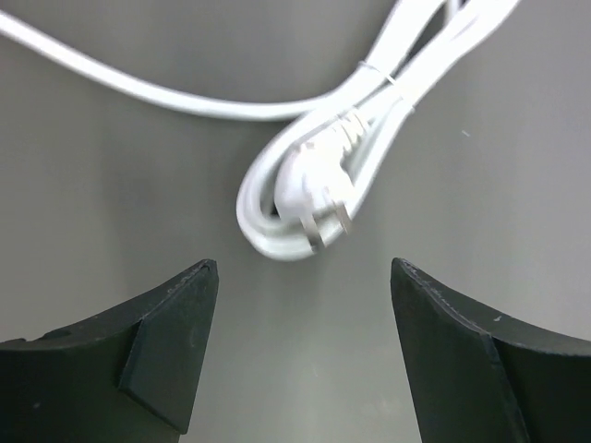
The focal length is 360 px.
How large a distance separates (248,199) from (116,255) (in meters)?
0.069

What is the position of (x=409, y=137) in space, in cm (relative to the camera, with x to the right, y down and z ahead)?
(5.7, -4.4, 18.7)

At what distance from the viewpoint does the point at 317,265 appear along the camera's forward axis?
0.182m

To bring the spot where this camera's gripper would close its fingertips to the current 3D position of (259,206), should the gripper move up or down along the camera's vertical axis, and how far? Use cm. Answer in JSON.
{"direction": "up", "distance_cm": 2.6}

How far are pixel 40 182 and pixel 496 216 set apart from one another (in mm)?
229

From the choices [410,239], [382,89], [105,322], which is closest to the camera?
[105,322]

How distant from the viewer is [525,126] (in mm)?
197

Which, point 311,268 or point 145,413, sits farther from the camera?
point 311,268

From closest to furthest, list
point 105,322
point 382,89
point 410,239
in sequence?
point 105,322
point 382,89
point 410,239

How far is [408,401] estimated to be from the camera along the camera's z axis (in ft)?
0.631

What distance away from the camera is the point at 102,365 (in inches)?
2.64

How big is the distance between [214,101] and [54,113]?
7.2cm

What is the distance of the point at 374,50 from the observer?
0.171 m

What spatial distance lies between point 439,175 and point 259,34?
11.6cm

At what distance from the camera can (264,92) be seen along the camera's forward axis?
0.175 meters

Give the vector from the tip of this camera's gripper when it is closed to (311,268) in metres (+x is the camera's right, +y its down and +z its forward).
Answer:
(0.005, 0.004, 0.033)

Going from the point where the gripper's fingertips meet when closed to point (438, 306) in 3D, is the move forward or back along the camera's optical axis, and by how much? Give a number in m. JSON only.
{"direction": "back", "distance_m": 0.053}

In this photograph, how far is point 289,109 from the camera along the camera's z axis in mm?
173

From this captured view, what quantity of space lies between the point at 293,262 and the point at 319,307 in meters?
0.027

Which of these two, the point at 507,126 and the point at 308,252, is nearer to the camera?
the point at 308,252

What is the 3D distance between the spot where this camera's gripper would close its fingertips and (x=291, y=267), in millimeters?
32

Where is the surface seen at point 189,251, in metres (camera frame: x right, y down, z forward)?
(-0.053, 0.014, 0.173)

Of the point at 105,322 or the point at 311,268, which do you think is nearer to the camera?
the point at 105,322

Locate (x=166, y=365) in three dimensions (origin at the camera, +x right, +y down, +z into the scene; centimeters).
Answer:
(-3.6, 3.9, 9.7)

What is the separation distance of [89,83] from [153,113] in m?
0.031

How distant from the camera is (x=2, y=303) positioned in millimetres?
161

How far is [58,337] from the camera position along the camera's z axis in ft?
0.237
